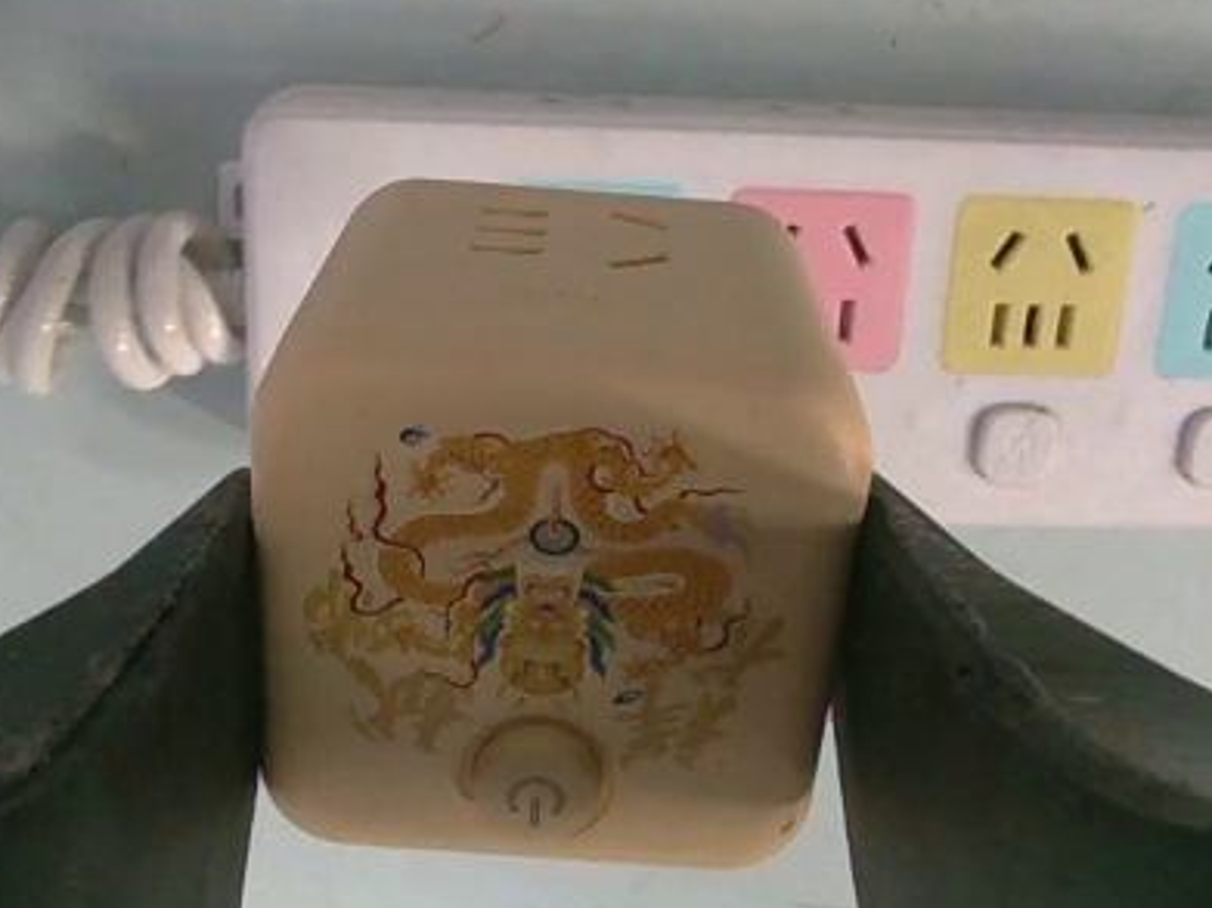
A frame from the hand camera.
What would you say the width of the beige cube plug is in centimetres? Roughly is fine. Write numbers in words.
five centimetres
